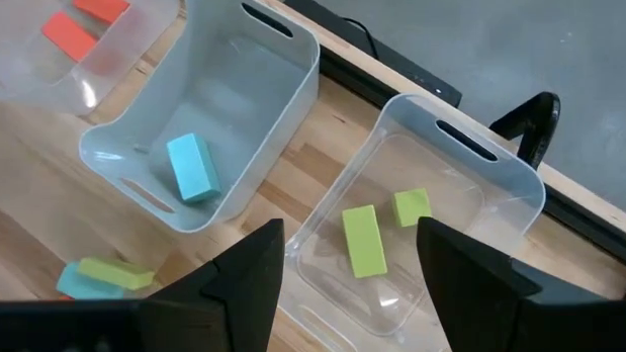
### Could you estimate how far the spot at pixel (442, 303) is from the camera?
Roughly 8.7cm.

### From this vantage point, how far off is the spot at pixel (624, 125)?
Maybe 112.1cm.

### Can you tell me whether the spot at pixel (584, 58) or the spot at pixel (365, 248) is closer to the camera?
The spot at pixel (365, 248) is closer to the camera.

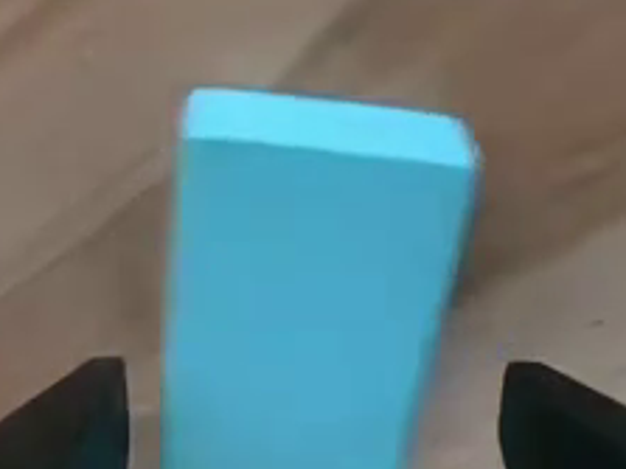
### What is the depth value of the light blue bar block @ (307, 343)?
Somewhere near 10.0cm.

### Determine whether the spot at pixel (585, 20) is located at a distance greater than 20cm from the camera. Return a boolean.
False

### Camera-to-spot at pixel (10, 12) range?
Roughly 9.7cm.

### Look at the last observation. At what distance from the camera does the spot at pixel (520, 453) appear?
It's 10.1cm away.

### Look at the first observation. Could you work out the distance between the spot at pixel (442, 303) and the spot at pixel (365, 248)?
Estimated: 20.3cm.

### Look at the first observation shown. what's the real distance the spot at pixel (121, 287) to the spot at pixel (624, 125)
It's about 155.2cm.

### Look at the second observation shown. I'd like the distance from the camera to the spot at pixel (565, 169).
Looks like 10.7cm.

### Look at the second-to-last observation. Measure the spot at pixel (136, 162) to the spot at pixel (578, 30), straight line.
Around 155.1cm.

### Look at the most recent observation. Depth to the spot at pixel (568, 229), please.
11.0cm, roughly.

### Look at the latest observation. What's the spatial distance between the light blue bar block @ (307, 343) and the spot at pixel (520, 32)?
My estimate is 4.1cm.

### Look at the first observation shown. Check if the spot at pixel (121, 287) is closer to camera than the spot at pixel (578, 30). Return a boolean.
True

